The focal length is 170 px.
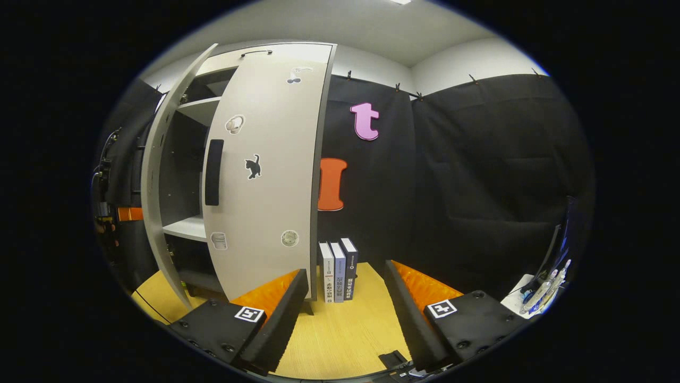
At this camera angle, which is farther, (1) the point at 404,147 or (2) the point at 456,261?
(1) the point at 404,147

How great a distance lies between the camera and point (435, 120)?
973 millimetres

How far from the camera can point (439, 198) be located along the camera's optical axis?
3.189ft

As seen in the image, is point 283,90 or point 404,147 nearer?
point 283,90

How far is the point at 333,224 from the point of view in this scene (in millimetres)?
943

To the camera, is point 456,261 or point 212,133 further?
point 456,261

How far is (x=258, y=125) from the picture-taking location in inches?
13.63

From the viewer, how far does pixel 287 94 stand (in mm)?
355

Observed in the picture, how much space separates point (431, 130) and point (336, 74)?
2.849 ft

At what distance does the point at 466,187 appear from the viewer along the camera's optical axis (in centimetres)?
81.5

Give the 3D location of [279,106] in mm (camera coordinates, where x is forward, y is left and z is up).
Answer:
(354, 154, 256)

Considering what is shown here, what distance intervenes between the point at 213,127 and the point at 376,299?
900 mm

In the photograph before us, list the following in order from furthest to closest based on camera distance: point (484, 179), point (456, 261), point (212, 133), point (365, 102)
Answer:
point (365, 102) → point (456, 261) → point (484, 179) → point (212, 133)

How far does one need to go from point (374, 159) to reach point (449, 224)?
0.668 m

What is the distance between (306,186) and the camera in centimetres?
39.4

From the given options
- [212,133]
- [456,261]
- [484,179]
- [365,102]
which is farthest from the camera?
[365,102]

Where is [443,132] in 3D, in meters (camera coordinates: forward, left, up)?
(0.933, -0.708, 0.496)

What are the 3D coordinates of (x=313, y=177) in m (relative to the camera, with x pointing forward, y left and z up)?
(0.398, 0.065, 0.048)

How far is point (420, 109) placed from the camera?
1.067m

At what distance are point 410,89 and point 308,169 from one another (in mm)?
1493

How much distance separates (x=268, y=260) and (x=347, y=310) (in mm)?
398

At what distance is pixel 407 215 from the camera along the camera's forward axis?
1089 millimetres

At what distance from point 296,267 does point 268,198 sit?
22.1 cm
